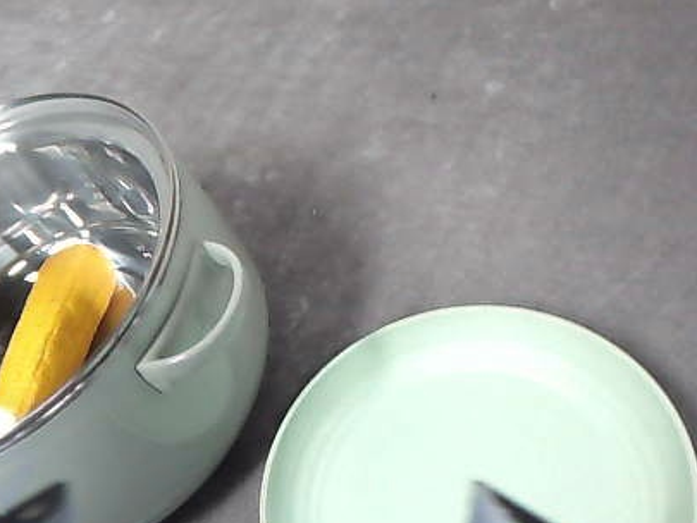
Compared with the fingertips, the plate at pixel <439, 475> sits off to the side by 3.4 inches to the right.
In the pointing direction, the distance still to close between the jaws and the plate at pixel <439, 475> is 9.0 inches.
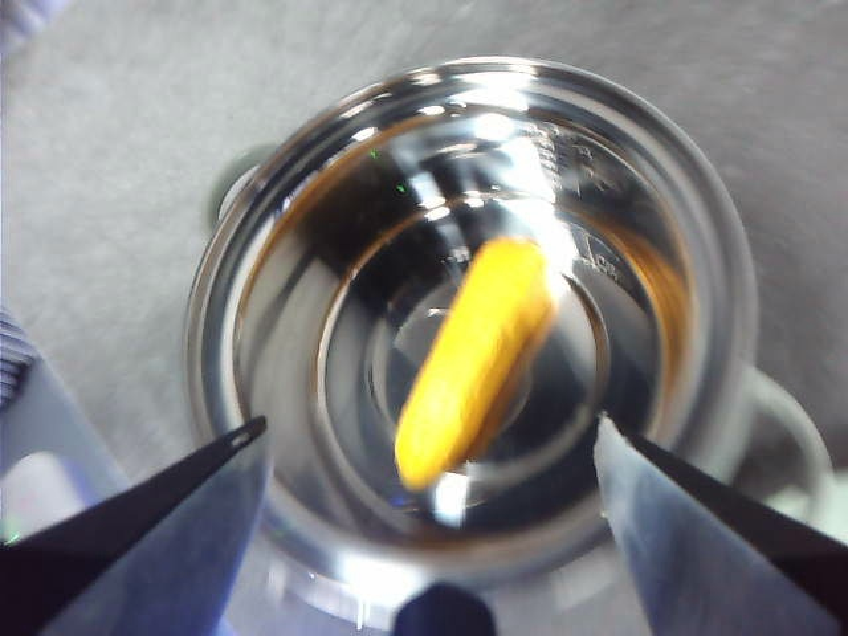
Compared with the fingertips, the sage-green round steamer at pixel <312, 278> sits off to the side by 2.6 inches to the left.
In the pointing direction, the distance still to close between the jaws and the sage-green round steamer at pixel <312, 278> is 7.8 inches.
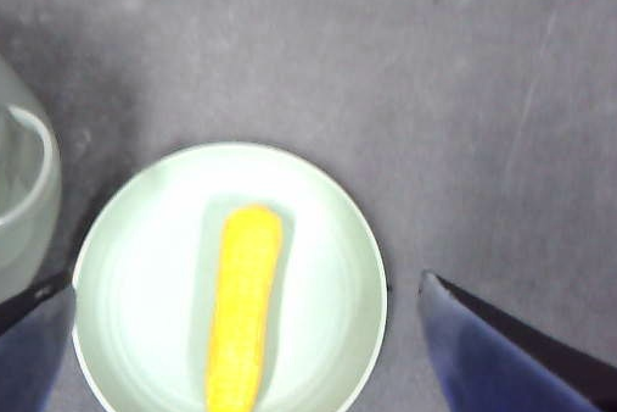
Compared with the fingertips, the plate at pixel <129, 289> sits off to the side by 3.2 inches to the left.
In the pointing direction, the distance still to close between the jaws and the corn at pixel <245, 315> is 6.4 inches.
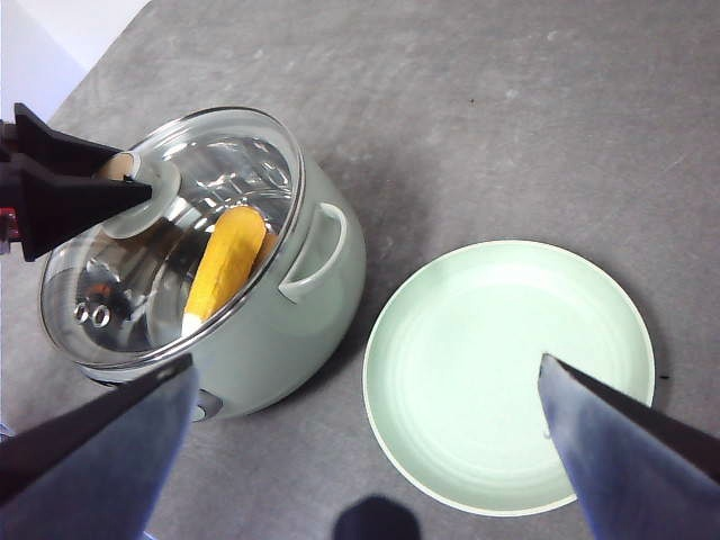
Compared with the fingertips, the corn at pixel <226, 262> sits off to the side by 4.7 inches to the left.
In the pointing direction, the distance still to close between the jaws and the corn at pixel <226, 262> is 11.2 inches.
